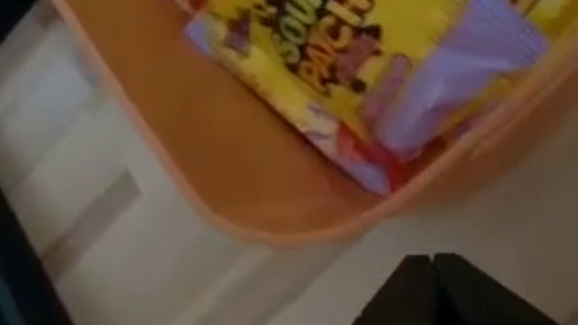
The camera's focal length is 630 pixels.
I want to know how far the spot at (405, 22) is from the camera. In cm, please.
I'd say 15.6cm.
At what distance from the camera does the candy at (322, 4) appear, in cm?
About 16.3cm.
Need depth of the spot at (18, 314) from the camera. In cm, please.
Somewhere near 24.3cm.
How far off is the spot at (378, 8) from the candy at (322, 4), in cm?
Close to 1.5cm.
